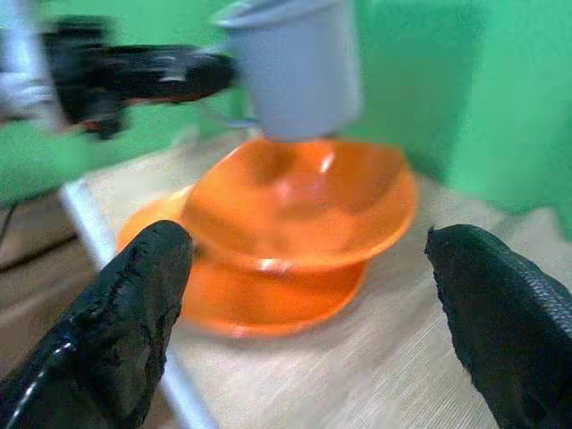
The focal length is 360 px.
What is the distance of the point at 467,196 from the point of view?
14.51 inches

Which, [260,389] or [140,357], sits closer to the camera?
[140,357]

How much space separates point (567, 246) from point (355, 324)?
201 mm

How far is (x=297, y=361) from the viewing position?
238 millimetres

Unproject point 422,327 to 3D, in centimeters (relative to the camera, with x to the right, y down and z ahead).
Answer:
(9.3, 8.0, 24.5)

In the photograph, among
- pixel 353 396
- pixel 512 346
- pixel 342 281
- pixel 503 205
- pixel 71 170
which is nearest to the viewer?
pixel 512 346

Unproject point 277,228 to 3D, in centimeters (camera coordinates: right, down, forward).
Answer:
(-0.8, 1.7, 33.9)

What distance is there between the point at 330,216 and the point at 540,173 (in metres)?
0.181

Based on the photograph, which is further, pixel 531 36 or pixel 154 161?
pixel 154 161

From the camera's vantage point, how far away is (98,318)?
61 mm

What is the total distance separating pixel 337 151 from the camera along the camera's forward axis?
35.5 cm

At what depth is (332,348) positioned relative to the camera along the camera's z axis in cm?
24.3

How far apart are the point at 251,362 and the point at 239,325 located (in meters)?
0.025

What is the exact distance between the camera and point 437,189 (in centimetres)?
38.8

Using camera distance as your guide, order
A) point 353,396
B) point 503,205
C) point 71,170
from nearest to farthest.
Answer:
point 353,396, point 503,205, point 71,170

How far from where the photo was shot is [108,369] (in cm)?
6.1

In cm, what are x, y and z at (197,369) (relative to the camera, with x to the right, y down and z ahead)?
(-6.0, 10.7, 24.2)

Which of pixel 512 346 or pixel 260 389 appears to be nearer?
pixel 512 346

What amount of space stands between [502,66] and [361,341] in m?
0.251

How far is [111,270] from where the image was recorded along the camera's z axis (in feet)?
0.232

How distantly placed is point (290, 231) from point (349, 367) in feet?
0.446

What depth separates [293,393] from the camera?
22.1 cm

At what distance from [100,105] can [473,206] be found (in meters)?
0.336
